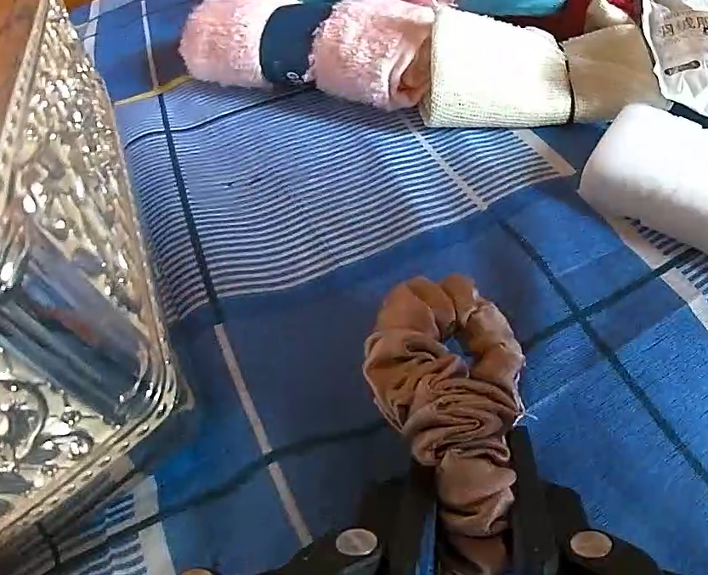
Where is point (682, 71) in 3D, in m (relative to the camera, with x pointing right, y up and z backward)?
(0.130, 0.092, -0.170)

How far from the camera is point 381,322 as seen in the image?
123mm

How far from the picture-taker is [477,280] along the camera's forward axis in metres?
0.15

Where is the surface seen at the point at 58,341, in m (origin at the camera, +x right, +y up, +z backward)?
(-0.053, -0.009, -0.081)

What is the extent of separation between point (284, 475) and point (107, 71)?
0.25 m

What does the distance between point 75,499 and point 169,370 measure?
46 millimetres

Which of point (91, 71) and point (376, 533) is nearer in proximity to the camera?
point (376, 533)

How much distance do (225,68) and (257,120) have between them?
3.2cm

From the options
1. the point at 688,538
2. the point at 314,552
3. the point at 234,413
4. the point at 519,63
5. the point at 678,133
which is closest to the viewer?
the point at 314,552

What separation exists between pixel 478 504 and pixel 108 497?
9.7cm

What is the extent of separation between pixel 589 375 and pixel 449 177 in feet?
0.28

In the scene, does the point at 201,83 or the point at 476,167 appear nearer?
the point at 476,167

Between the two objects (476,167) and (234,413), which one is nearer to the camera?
(234,413)

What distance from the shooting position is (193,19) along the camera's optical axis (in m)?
0.22

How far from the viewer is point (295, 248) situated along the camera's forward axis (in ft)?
0.54

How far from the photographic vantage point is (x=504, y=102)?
0.18 metres

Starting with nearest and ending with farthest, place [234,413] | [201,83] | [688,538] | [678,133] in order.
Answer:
1. [688,538]
2. [234,413]
3. [678,133]
4. [201,83]

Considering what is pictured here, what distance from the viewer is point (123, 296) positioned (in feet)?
0.34

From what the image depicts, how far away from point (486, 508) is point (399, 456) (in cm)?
3.5

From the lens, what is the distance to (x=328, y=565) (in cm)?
7.3

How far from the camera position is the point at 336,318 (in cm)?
14.8

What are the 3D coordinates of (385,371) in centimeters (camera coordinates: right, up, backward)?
(0.7, -1.9, -11.4)

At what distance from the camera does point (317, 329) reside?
0.15 metres
